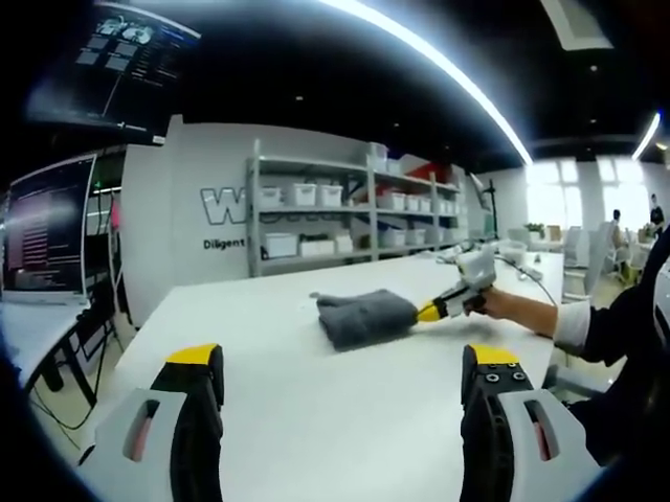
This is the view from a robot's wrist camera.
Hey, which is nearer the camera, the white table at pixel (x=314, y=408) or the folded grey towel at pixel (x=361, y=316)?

white table

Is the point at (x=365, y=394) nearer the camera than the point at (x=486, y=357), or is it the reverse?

point at (x=486, y=357)

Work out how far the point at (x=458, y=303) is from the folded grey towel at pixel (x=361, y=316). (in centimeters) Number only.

19.7

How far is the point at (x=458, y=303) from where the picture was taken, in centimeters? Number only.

39.0

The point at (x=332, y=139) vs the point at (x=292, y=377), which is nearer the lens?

point at (x=292, y=377)

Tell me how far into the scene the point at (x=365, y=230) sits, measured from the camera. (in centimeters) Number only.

358.7

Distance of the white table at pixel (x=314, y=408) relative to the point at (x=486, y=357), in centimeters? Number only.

23.4

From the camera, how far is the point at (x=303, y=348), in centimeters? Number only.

39.9

